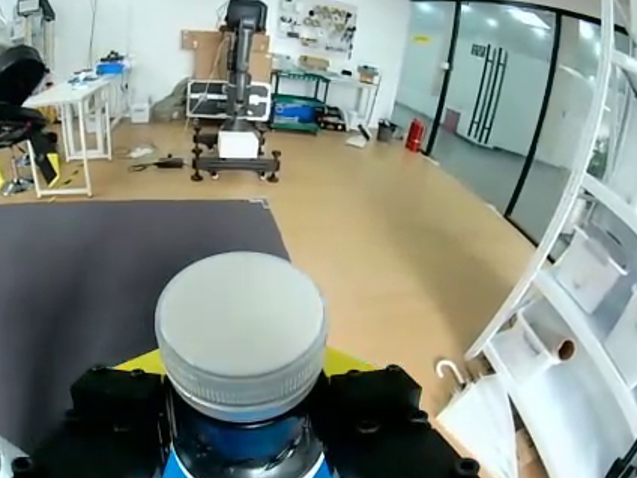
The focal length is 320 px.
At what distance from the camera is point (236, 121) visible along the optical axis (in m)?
2.281

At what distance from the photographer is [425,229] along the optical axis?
2380 millimetres

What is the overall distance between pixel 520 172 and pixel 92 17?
518.0 cm

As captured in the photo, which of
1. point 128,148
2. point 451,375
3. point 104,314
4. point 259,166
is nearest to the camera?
point 104,314

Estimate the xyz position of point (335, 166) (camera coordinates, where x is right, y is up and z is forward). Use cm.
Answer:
(17.7, 69.7, 301.4)

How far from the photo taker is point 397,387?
0.084 m

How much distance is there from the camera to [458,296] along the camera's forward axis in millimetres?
1796

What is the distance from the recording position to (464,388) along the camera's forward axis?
49.13 inches

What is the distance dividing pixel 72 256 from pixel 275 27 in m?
4.129

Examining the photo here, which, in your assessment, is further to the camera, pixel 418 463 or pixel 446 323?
pixel 446 323

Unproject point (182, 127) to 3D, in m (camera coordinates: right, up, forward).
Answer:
(-1.497, 1.277, 3.191)

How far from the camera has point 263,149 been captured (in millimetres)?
3037

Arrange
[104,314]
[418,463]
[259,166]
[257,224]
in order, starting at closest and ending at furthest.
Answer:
[418,463], [104,314], [257,224], [259,166]

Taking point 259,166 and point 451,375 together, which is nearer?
point 451,375

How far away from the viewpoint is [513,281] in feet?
6.714

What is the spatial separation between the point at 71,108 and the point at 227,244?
8.656 ft

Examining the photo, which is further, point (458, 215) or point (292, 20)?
point (292, 20)

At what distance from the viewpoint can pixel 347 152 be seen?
3.443 metres

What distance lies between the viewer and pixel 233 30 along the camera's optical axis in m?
1.914

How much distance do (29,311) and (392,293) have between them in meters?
1.651

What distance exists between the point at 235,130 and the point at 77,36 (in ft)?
9.174

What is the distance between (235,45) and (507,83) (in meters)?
2.787

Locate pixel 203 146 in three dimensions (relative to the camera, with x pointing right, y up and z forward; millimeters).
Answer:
(-1011, 836, 2632)
